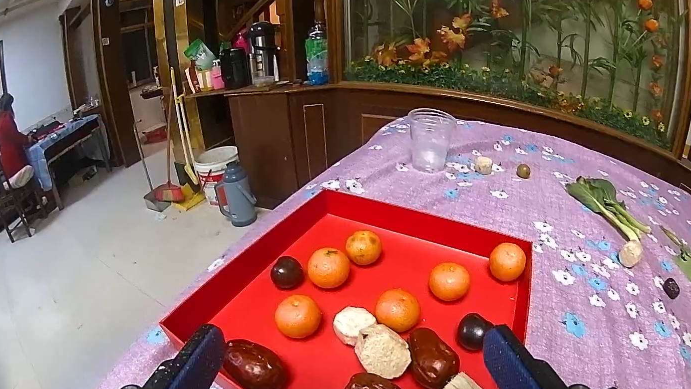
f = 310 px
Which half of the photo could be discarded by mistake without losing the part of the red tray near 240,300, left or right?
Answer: Right
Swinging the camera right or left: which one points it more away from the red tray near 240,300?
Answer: Right
